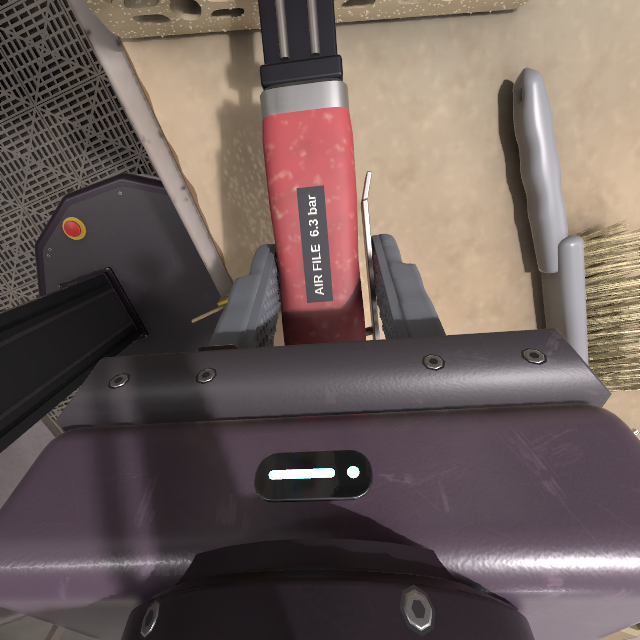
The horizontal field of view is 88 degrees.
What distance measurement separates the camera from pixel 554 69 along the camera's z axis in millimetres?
240

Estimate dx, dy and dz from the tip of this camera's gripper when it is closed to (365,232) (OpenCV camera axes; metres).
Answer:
(0.017, -0.008, -0.017)

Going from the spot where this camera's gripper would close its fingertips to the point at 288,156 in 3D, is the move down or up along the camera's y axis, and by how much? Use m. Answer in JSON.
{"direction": "up", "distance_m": 0.034}

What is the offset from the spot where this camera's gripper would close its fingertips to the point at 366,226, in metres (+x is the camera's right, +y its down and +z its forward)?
(0.017, -0.010, -0.017)

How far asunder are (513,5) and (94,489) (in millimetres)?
333

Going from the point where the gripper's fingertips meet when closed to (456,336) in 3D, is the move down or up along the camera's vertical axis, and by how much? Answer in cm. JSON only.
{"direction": "down", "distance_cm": 3.4}

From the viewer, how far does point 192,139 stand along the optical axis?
0.249 metres

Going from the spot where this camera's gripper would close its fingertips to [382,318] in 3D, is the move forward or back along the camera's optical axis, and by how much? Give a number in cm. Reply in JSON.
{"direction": "back", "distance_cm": 3.6}

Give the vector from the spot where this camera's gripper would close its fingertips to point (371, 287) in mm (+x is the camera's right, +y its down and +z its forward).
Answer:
(20, 16, -13)

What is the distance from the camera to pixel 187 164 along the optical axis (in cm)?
25.5

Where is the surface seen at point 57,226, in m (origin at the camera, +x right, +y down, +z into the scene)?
(-0.566, -0.201, 0.712)

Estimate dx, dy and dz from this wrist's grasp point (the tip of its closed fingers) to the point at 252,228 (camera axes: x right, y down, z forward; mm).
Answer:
(-59, -45, 112)

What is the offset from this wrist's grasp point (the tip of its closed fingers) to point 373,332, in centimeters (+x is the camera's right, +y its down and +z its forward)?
(2.2, 3.6, -0.6)

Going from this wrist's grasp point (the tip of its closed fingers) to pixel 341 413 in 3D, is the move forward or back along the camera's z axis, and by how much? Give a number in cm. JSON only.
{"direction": "back", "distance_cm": 9.5}

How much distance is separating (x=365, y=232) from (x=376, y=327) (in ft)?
0.140

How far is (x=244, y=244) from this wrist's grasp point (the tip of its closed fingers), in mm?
138

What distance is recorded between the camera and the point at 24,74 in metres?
0.828

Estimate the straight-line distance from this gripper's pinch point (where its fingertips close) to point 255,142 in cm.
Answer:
14.7

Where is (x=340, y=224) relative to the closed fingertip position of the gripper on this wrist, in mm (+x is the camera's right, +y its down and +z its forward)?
(5, -8, -28)

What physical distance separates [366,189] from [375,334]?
6.4 cm
